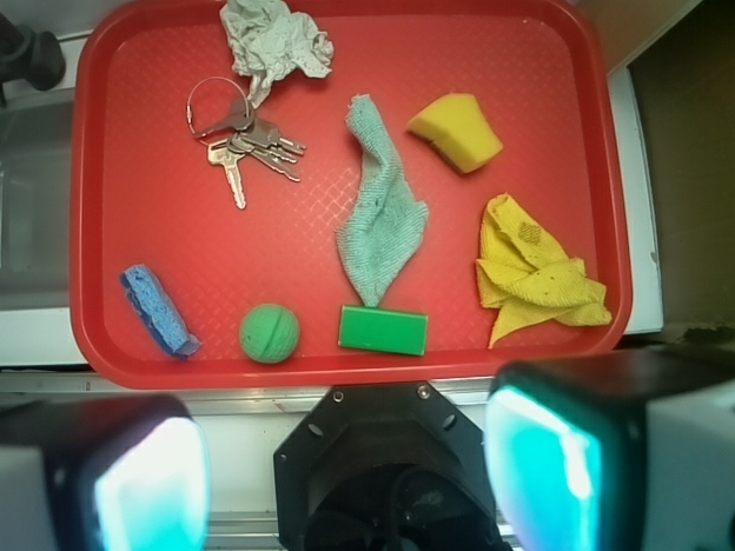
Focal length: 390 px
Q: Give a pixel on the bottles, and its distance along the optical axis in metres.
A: No bottles in view, so I can't say.
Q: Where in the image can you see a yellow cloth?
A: column 529, row 274
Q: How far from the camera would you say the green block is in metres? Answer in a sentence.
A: The camera is 0.26 meters from the green block.
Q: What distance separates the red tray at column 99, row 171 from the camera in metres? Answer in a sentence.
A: The depth is 0.27 meters.
